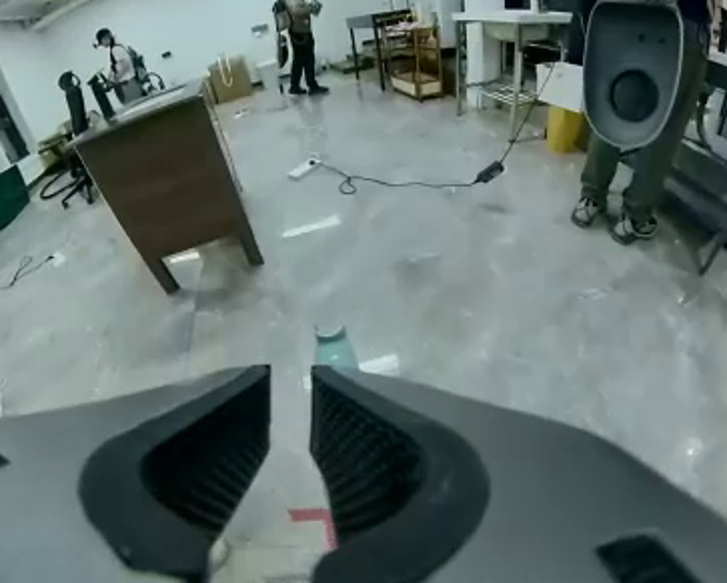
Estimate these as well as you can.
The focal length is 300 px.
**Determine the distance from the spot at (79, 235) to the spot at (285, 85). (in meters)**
Measured in 3D, the distance from the spot at (79, 235) to the spot at (285, 85) is 3.82 m.

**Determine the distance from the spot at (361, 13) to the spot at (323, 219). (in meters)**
Measured in 3D, the distance from the spot at (361, 13) to the spot at (323, 219) is 4.74 m.

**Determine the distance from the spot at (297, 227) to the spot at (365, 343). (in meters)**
Measured in 3D, the distance from the spot at (297, 227) to the spot at (365, 343) is 0.70 m.

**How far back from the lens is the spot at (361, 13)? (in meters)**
The camera is separated from the spot at (361, 13) by 3.72 m.

